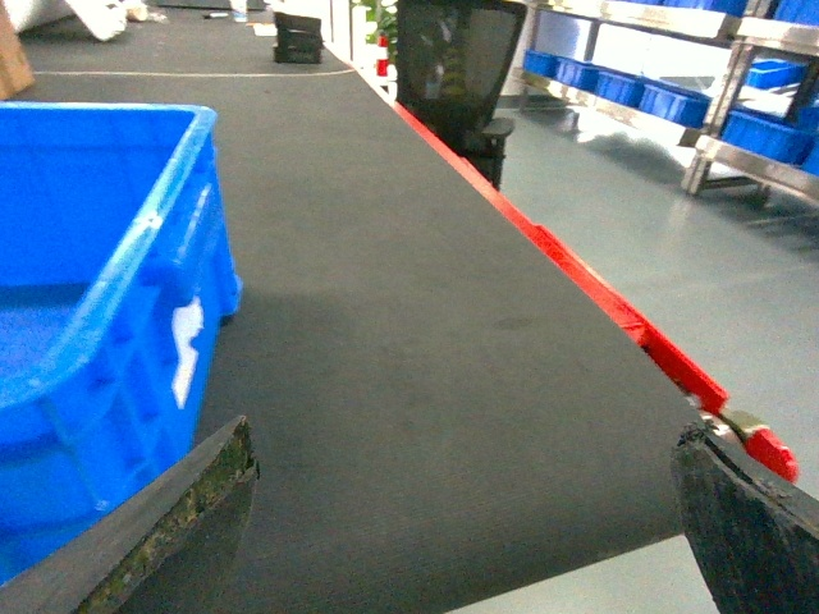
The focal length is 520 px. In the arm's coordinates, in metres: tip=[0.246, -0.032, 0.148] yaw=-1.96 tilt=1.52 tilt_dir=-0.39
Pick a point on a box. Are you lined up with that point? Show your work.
Box: pixel (90, 321)
Going straight down, the gripper lands: below the image
Gap right in the image: about -0.135 m
Gap up in the image: about 0.089 m
Image right, in the arm's axes = (cos(yaw), sin(yaw)) = (cos(-1.96), sin(-1.96)) = (-0.379, -0.925)
Image up, in the arm's axes = (-sin(yaw), cos(yaw)) = (0.925, -0.379)
Move = gap right * image right + gap up * image up = -0.135 * (-0.379, -0.925) + 0.089 * (0.925, -0.379) = (0.133, 0.091) m
Target = tip + move = (0.246, -0.032) + (0.133, 0.091) = (0.379, 0.059) m
Distance to move = sqrt(0.133^2 + 0.091^2) = 0.161 m
Lined up (within 0.02 m)? 0.161 >= 0.02, so no
